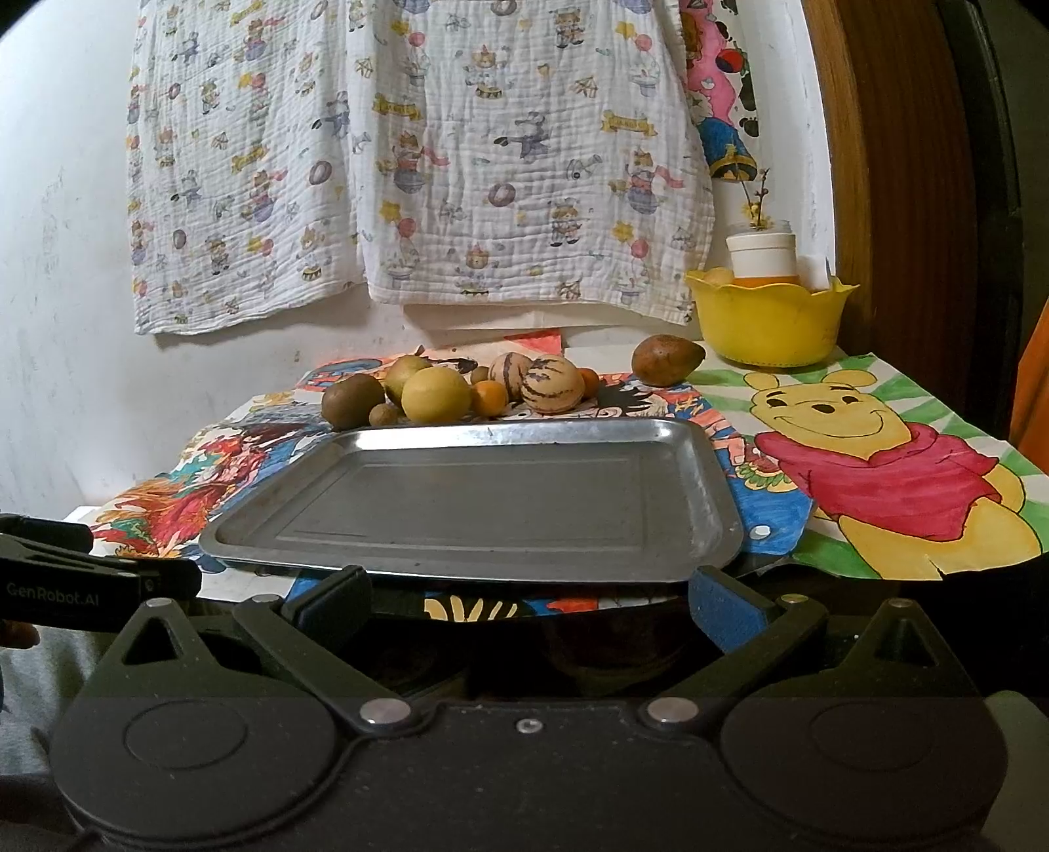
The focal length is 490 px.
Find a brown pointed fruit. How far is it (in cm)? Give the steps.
Position in the image: (665, 360)
Opposite edges: (632, 354), (697, 367)
Size in the image = sqrt((697 - 632)**2 + (367 - 354)**2) = 66 px
Actual size ~ 6.6 cm
Distance = focal length * actual size / size in the image = 490 * 6.6 / 66 = 49.0 cm
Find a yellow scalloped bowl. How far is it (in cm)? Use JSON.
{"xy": [767, 321], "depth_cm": 45.7}
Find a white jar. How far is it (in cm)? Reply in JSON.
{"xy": [760, 252], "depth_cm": 46.4}
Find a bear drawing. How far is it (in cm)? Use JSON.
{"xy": [872, 459], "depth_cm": 29.6}
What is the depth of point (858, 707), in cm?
4.8
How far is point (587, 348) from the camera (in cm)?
66.2
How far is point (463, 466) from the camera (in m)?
0.350
